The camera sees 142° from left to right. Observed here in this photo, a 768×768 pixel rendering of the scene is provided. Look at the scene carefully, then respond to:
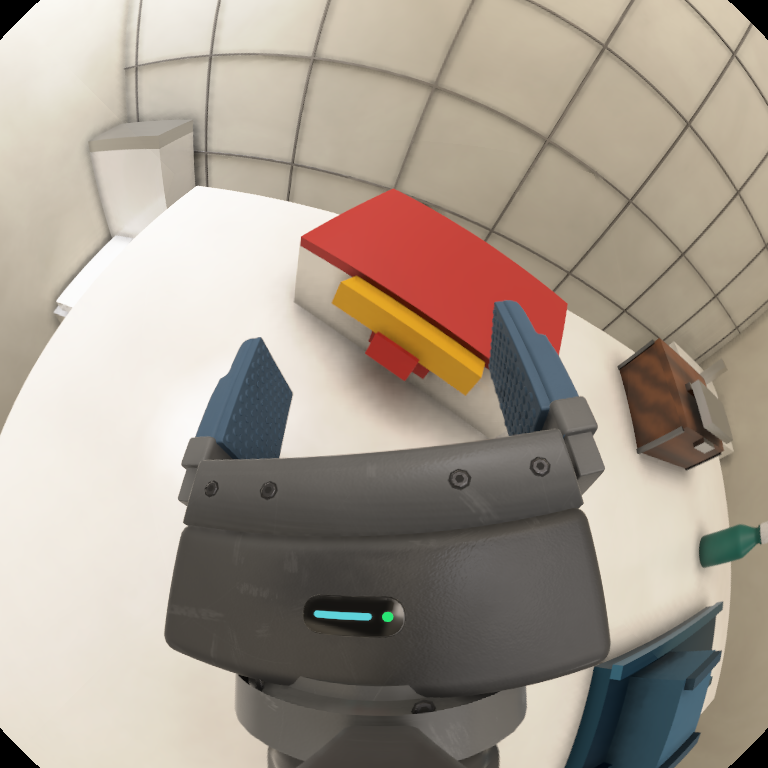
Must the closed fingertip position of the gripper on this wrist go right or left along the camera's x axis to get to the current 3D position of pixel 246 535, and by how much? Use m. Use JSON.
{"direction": "left", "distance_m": 0.029}

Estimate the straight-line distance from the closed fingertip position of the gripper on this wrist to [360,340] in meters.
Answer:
0.112

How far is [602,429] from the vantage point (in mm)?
289

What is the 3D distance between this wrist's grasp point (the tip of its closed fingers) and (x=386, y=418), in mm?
99

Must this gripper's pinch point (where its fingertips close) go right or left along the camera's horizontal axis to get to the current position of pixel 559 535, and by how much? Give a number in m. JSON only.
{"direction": "right", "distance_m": 0.035}

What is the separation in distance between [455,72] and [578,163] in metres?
0.378

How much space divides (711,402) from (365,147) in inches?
34.76

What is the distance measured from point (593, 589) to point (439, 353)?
0.148 m

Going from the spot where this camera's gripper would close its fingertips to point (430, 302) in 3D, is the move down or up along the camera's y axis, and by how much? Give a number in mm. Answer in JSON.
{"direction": "up", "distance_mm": 39}

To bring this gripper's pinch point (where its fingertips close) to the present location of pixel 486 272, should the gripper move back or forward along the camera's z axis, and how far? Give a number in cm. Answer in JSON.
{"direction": "forward", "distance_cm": 9.9}

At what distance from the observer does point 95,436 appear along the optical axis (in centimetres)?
14.8

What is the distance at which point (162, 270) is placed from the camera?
0.745 ft

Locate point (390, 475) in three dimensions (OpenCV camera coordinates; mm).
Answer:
(1, 20, 64)

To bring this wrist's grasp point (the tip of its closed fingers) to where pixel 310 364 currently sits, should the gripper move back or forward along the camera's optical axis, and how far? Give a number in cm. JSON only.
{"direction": "forward", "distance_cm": 9.5}

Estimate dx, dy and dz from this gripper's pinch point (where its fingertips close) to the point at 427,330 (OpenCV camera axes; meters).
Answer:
(0.027, -0.018, 0.052)

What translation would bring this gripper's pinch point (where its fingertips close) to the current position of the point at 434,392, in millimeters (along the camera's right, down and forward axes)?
(40, 20, 106)

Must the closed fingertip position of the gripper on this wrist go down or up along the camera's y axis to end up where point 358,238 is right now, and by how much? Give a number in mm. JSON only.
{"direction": "up", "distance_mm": 91}

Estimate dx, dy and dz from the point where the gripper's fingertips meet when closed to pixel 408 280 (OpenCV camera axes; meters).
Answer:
(0.018, -0.055, 0.067)

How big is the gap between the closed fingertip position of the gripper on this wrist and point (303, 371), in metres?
0.107

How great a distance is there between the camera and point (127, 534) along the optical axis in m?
0.130
